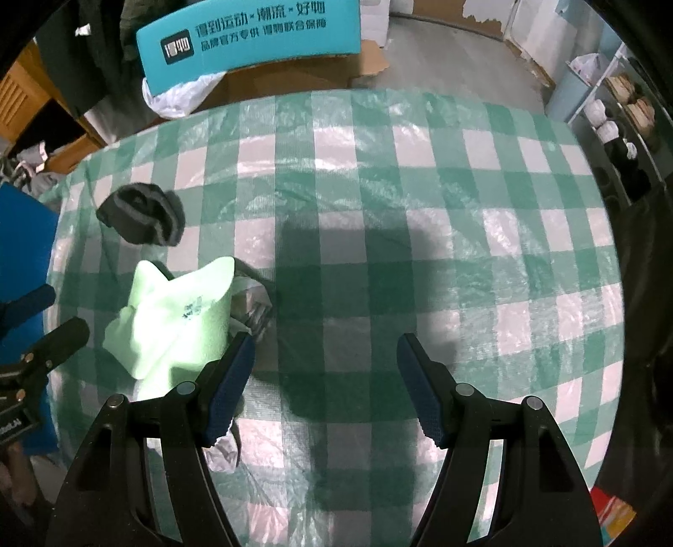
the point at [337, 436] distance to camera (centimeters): 14
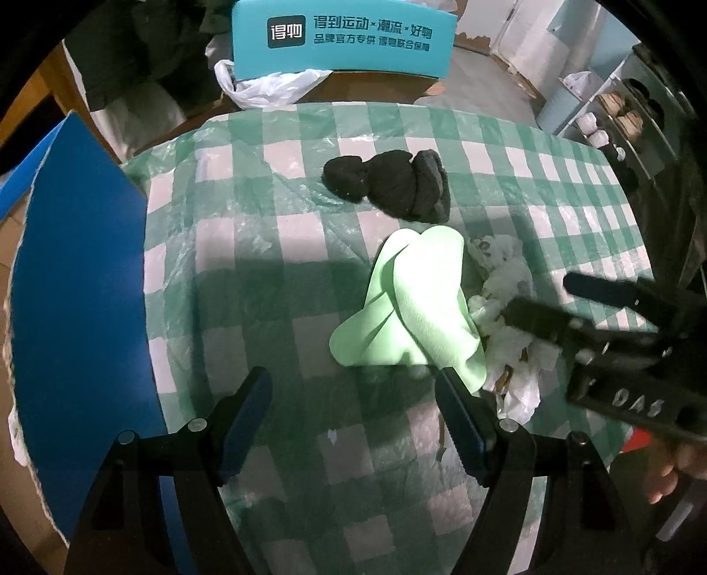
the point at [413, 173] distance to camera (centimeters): 16
